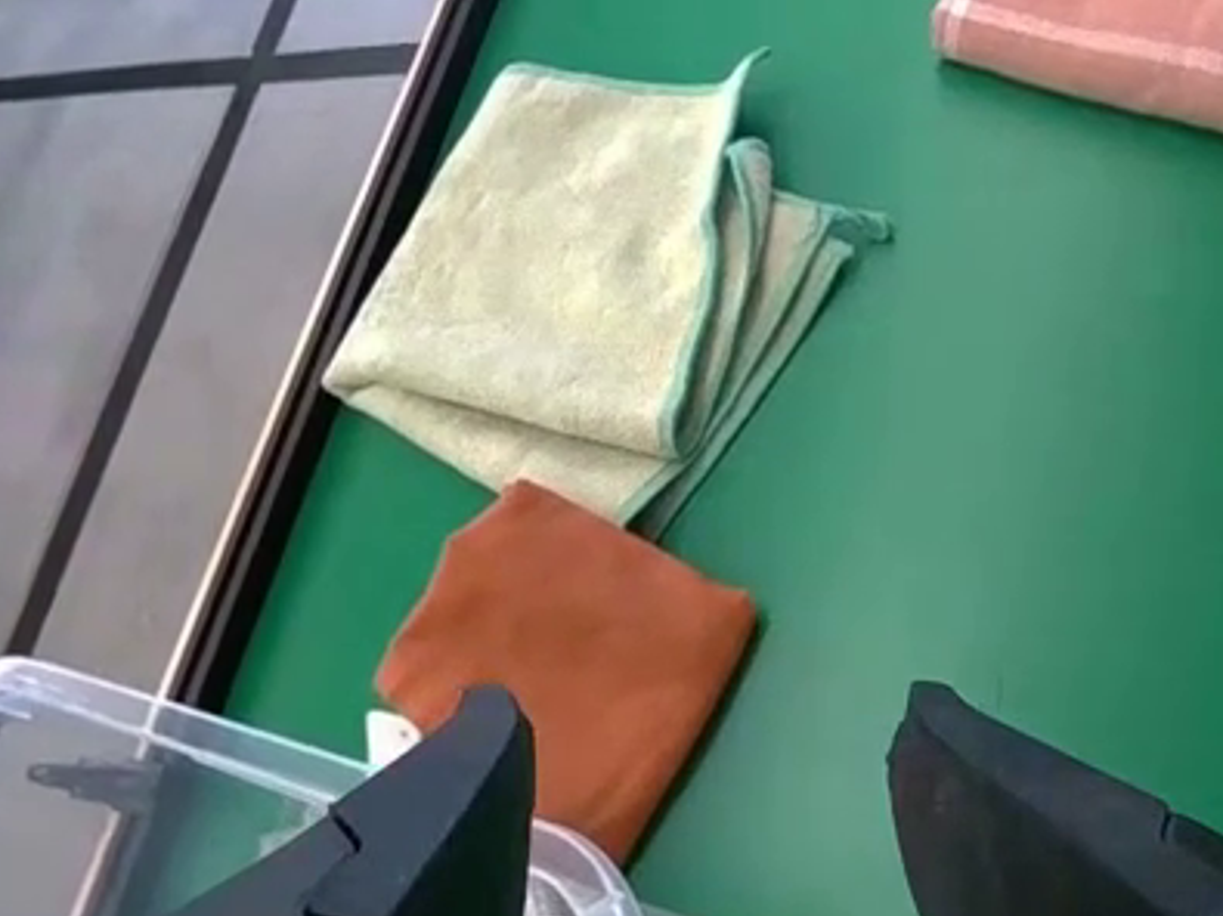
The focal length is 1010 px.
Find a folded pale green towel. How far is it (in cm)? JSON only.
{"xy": [558, 289], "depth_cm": 46.5}
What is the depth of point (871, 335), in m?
0.420
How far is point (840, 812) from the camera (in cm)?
36.3
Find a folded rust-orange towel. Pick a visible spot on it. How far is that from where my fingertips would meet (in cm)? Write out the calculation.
Where the fingertips would meet: pixel (709, 739), depth ≈ 11.0 cm
Folded rust-orange towel: pixel (568, 654), depth ≈ 38.4 cm
Ahead = object depth - fingertip depth = 38.4 - 11.0 = 27.4 cm
Right of the fingertips ≈ -2.9 cm
Down from the fingertips ≈ 1.5 cm
Total distance = sqrt(ahead^2 + right^2 + down^2) = sqrt(27.4^2 + (-2.9)^2 + 1.5^2) = 27.6 cm
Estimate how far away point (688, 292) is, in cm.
43.2
